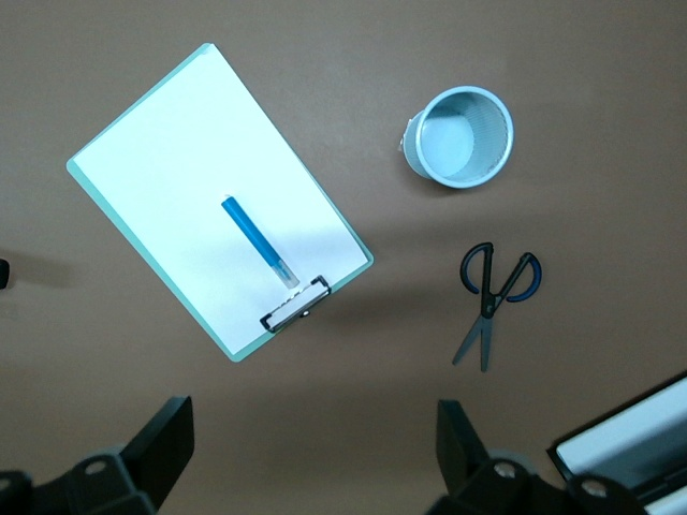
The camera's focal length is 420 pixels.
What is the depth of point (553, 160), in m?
0.474
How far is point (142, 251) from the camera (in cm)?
49.7
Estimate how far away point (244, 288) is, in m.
0.503
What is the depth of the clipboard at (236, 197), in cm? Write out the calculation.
True size ~ 22.0 cm
Endpoints: (153, 269), (292, 150)
Size in the image = sqrt((292 - 153)**2 + (269 - 150)**2) = 183 px
Distance from the camera = focal length * true size / size in the image = 420 * 22.0 / 183 = 50.5 cm
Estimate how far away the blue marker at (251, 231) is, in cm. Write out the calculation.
True size ~ 12.8 cm
Endpoints: (226, 200), (295, 286)
Size in the image = sqrt((295 - 226)**2 + (286 - 200)**2) = 110 px
Distance from the camera = focal length * true size / size in the image = 420 * 12.8 / 110 = 48.9 cm
